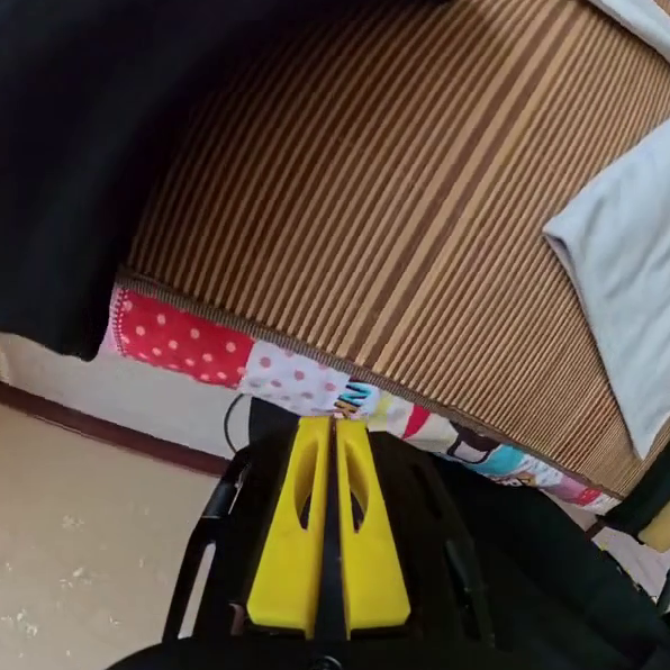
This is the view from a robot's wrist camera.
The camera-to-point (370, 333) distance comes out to 29 cm.
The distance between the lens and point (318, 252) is 26 cm.
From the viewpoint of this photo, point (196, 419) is 113 cm away.
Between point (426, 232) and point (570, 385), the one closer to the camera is point (426, 232).
